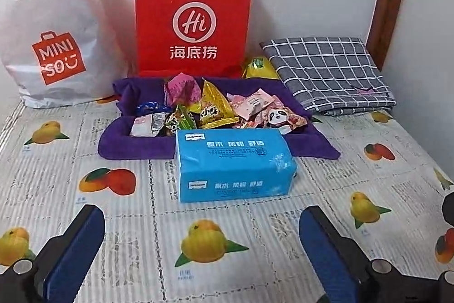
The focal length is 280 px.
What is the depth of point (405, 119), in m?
0.664
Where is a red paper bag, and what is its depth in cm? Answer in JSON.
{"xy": [192, 9], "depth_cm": 49.8}
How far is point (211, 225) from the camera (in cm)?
33.7
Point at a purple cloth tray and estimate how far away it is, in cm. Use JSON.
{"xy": [306, 140], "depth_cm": 44.1}
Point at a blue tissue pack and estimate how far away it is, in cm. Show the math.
Location: (220, 165)
Edges: (176, 166), (295, 162)
Span in pixels = sqrt((295 - 176)^2 + (166 - 162)^2) = 119 px
Actual span ≈ 15.5 cm
Depth = focal length * actual span / span in pixels = 280 * 15.5 / 119 = 36.5 cm
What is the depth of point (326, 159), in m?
0.450
